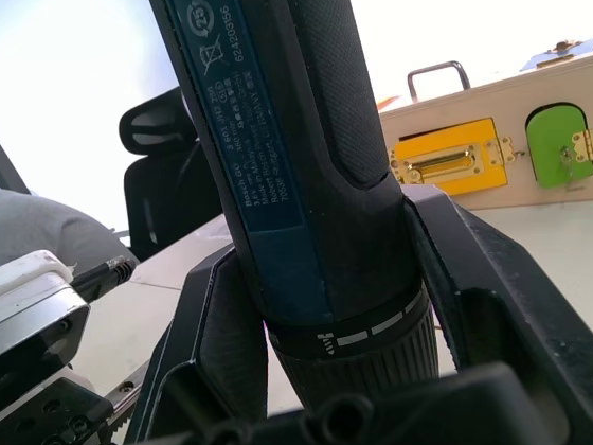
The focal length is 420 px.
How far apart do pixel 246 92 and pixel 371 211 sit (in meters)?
0.029

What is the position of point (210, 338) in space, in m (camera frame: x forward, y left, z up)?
(0.067, 0.014, -0.019)

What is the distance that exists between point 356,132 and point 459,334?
35mm

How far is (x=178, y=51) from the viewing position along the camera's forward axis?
0.218ft

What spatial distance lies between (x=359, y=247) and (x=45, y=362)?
0.416ft

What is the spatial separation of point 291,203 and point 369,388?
0.139 ft

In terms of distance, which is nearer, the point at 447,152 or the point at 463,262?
the point at 463,262

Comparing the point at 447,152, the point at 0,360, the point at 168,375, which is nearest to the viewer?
the point at 168,375

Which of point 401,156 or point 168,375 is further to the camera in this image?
point 401,156

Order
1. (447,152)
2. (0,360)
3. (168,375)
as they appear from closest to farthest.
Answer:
(168,375) → (0,360) → (447,152)

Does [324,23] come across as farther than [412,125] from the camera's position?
No

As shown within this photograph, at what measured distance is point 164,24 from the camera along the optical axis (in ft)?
0.216

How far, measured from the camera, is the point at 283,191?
7.0 centimetres

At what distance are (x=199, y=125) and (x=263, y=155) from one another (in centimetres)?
1.3

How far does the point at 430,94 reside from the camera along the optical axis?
440 mm

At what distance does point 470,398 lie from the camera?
0.147ft

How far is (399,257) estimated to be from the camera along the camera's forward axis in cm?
7.9

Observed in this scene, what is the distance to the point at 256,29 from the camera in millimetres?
62

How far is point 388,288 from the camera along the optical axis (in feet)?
0.257

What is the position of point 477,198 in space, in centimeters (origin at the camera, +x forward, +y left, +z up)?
(42.9, -18.7, 2.5)

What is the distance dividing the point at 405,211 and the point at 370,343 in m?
0.026

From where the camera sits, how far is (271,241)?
0.245 ft

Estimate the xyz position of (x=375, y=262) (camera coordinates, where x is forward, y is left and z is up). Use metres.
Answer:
(0.076, -0.014, -0.007)
